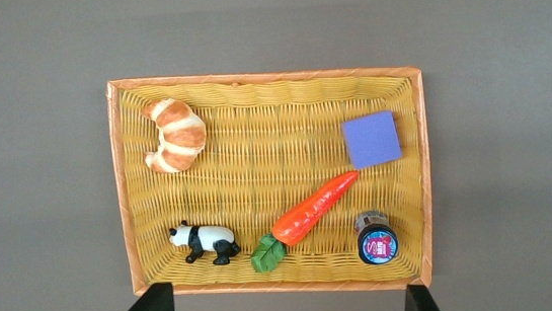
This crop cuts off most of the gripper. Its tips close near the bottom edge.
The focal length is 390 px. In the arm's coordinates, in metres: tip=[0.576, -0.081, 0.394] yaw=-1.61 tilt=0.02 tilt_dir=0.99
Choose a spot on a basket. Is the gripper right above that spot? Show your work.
Basket: at (276, 147)
Where the gripper would land: (313, 182)
Error right in the picture ≈ -0.051 m
Error up in the picture ≈ 0.050 m
Picture right, in the arm's axes = (cos(yaw), sin(yaw)) = (cos(-1.61), sin(-1.61)) = (-0.039, -0.999)
Picture up, in the arm's axes = (-sin(yaw), cos(yaw)) = (0.999, -0.039)
Move = error right * picture right + error up * picture up = -0.051 * (-0.039, -0.999) + 0.050 * (0.999, -0.039) = (0.052, 0.049) m
Target = tip + move = (0.576, -0.081) + (0.052, 0.049) = (0.628, -0.032) m
Length of the move = sqrt(0.052^2 + 0.049^2) = 0.071 m
Lined up (within 0.02 m)? 0.071 >= 0.02, so no
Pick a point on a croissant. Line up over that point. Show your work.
Croissant: at (181, 129)
Where the gripper would land: (313, 182)
Error right in the picture ≈ -0.166 m
Error up in the picture ≈ 0.079 m
Picture right, in the arm's axes = (cos(yaw), sin(yaw)) = (cos(-1.61), sin(-1.61)) = (-0.039, -0.999)
Picture up, in the arm's axes = (-sin(yaw), cos(yaw)) = (0.999, -0.039)
Move = error right * picture right + error up * picture up = -0.166 * (-0.039, -0.999) + 0.079 * (0.999, -0.039) = (0.085, 0.163) m
Target = tip + move = (0.576, -0.081) + (0.085, 0.163) = (0.661, 0.082) m
Length of the move = sqrt(0.085^2 + 0.163^2) = 0.184 m
Lined up to begin with (within 0.02 m)? 0.184 >= 0.02, so no
